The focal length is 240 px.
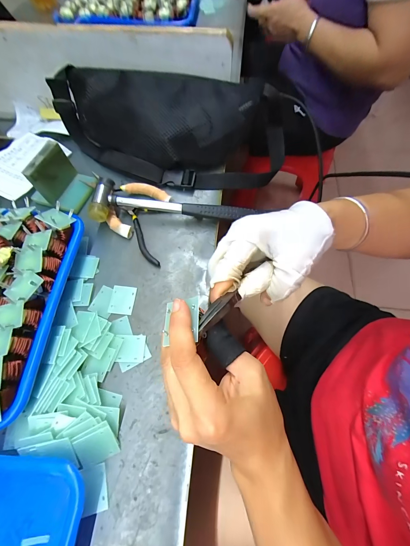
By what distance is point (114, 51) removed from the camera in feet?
1.15

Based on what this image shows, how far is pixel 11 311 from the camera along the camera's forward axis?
0.25 metres

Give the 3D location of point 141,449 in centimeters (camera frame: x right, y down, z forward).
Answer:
(-6.2, 17.2, 23.2)

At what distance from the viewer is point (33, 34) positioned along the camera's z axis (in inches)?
13.59

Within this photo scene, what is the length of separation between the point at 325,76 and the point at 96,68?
50.3cm

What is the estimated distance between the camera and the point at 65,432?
0.22m

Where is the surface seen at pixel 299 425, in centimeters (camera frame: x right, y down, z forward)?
(14.4, 23.0, 36.1)

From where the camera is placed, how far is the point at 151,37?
0.33 m

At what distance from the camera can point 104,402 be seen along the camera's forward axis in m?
0.25

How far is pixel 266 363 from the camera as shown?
0.51 m

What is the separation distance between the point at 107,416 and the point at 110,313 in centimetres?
10.8

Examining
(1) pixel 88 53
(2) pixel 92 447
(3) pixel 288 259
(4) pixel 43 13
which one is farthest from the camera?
(4) pixel 43 13

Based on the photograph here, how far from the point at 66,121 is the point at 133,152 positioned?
0.14 m

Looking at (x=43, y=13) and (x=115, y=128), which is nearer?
(x=115, y=128)

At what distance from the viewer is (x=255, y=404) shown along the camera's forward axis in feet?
0.53

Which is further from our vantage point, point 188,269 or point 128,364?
point 188,269

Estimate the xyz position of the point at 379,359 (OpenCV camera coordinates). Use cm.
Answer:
(20.6, 10.3, 28.2)

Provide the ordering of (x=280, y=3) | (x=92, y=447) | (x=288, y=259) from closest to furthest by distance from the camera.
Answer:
(x=288, y=259) < (x=92, y=447) < (x=280, y=3)

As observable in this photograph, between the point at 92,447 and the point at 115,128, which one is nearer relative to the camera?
the point at 92,447

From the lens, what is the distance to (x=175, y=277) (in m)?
0.31

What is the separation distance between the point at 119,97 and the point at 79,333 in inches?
13.47

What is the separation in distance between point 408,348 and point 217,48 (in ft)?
1.48

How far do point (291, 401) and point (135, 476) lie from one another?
0.883ft
